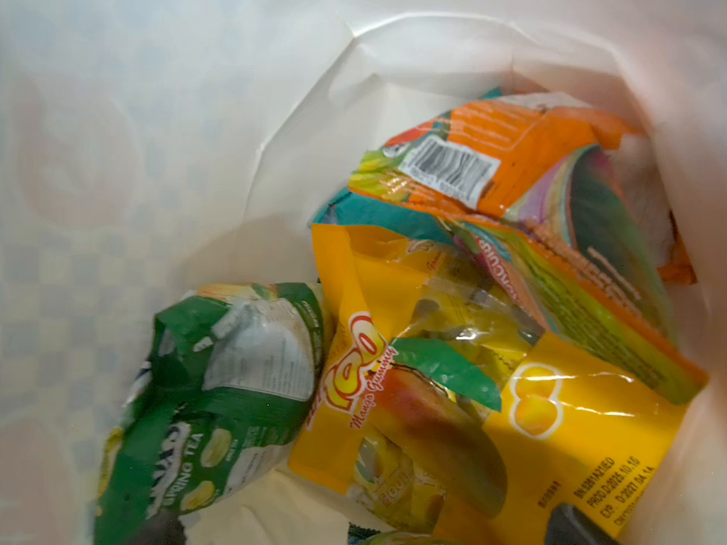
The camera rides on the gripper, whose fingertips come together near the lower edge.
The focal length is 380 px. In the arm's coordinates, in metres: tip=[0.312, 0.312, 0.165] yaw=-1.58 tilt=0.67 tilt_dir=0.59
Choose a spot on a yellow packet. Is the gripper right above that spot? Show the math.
Yellow packet: pixel (459, 462)
Spot straight below the gripper: (441, 434)
Error right in the image ≈ 0.008 m
Error up in the image ≈ -0.013 m
Image right, in the arm's axes = (cos(yaw), sin(yaw)) = (cos(-1.58), sin(-1.58)) = (-0.009, -1.000)
Image up, in the arm's axes = (-sin(yaw), cos(yaw)) = (1.000, -0.009)
Move = error right × image right + error up × image up = 0.008 × (-0.009, -1.000) + (-0.013) × (1.000, -0.009) = (-0.013, -0.008) m
Target = tip + move = (0.312, 0.312) + (-0.013, -0.008) = (0.299, 0.304) m
Length of the move = √((-0.013)² + (-0.008)²) = 0.015 m
Lined up (within 0.02 m)? 0.015 < 0.02, so yes
